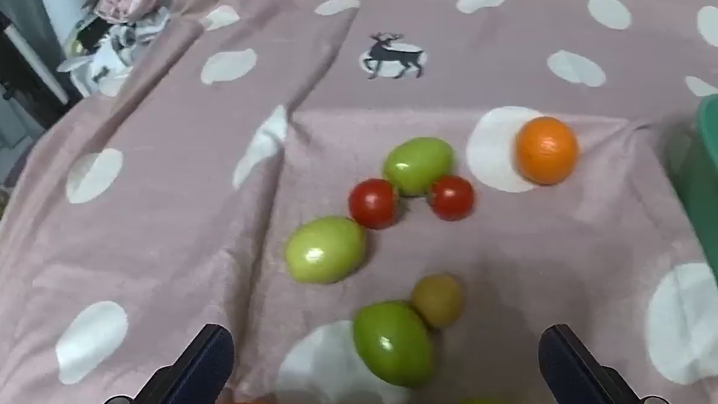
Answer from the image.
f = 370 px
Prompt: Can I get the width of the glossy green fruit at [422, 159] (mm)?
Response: 32

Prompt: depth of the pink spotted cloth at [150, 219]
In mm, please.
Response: 248

